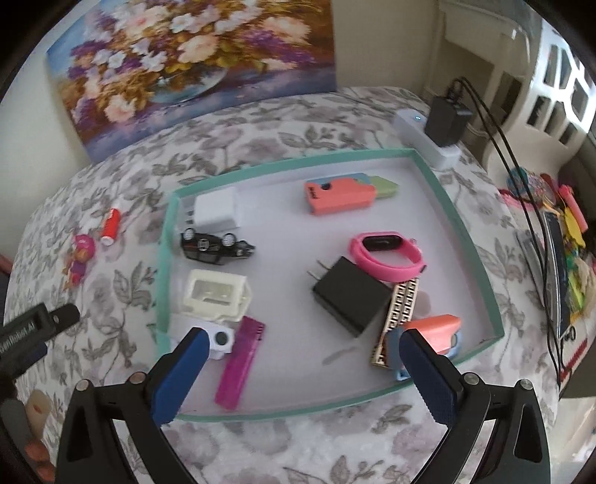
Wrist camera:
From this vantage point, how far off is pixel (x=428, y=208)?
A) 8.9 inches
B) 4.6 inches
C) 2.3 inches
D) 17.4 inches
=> A
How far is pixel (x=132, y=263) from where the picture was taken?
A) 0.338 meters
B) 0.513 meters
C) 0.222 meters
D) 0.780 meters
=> C
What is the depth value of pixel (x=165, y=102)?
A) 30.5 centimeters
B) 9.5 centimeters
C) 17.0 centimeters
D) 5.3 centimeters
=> A
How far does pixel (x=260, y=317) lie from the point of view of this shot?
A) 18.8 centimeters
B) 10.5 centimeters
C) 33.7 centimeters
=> A
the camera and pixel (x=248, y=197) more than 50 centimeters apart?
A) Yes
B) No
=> B
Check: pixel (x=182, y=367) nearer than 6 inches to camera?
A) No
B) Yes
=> B
